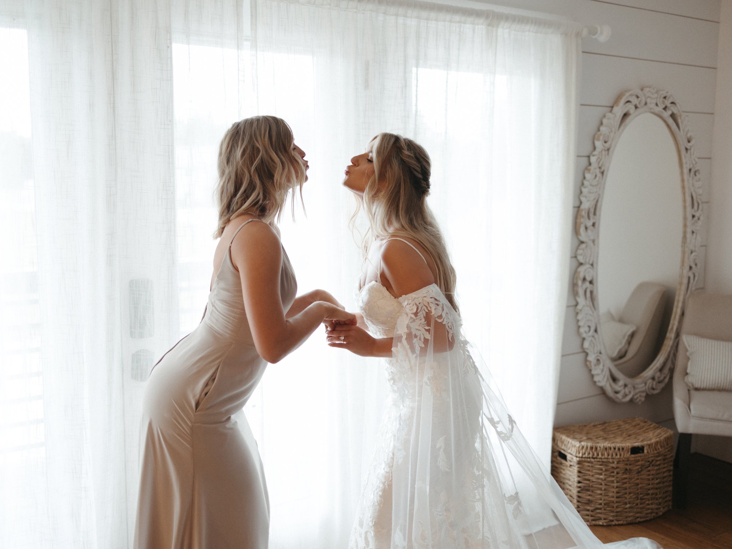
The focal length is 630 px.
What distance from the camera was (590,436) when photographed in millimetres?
3104

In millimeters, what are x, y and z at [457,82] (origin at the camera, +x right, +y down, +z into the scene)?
(399, -837, 2724)

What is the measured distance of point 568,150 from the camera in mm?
3031

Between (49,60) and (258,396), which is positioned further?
(258,396)

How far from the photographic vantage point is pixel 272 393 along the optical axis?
243 cm

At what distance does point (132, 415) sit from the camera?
219 cm

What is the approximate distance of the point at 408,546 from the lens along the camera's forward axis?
1721 millimetres

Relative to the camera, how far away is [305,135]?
7.94 feet

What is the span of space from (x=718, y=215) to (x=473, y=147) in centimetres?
198

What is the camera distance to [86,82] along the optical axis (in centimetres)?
204

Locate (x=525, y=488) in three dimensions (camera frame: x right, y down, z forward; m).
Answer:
(0.51, 0.68, 1.99)

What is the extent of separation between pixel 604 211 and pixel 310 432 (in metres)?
1.98

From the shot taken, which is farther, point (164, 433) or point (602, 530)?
point (602, 530)

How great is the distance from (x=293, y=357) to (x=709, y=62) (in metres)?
3.12

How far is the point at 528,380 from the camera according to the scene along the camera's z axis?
308 centimetres

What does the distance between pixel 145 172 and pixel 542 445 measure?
225 cm

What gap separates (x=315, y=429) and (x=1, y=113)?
157cm

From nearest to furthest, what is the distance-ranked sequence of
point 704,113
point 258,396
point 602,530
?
point 258,396 < point 602,530 < point 704,113

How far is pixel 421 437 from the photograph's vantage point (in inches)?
70.8

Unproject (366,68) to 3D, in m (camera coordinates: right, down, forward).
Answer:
(0.00, -0.82, 2.50)

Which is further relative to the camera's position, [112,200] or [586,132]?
[586,132]

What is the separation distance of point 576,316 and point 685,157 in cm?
122

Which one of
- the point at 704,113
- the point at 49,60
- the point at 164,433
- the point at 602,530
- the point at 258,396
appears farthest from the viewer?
the point at 704,113
